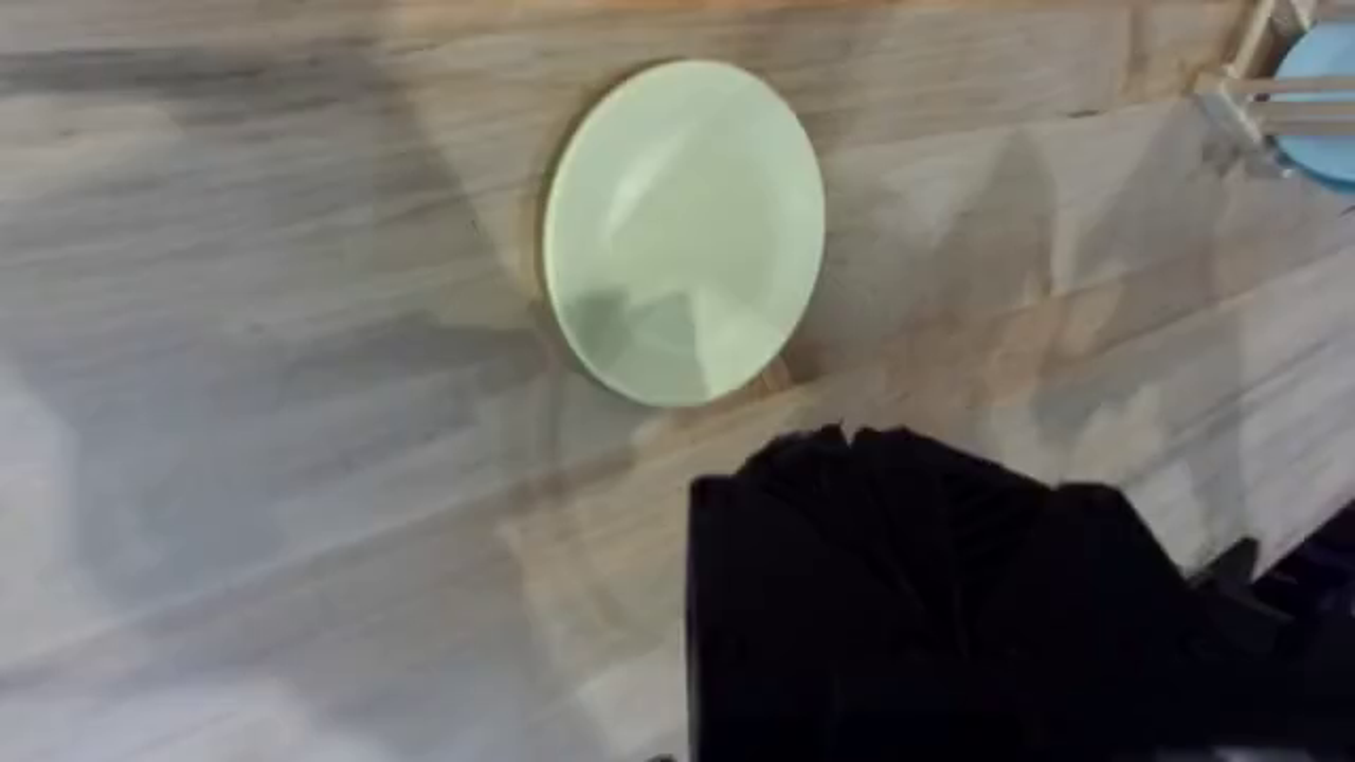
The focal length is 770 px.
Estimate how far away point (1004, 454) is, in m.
0.423
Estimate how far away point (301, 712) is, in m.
0.238
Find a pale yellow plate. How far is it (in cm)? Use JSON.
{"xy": [684, 204], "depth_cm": 26.2}
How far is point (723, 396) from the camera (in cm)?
30.0
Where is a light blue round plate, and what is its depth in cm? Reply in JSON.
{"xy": [1320, 56], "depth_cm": 44.3}
